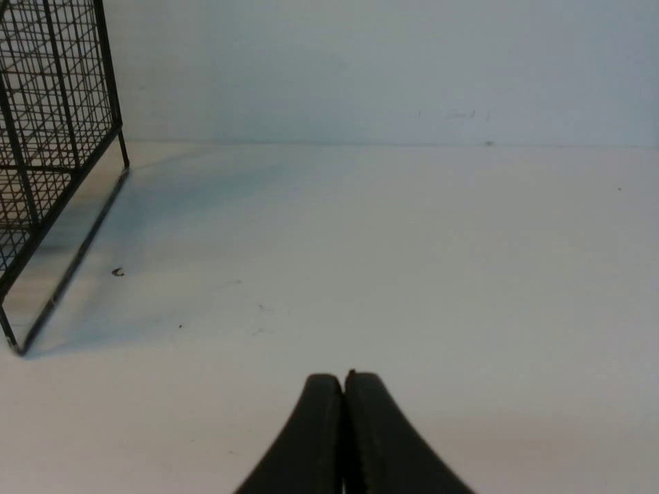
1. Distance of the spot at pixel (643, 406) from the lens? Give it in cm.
33.1 centimeters
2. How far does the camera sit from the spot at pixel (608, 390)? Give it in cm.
33.9 centimeters
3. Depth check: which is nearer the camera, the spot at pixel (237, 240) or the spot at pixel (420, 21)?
The spot at pixel (237, 240)
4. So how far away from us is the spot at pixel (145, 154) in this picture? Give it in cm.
58.1 centimeters
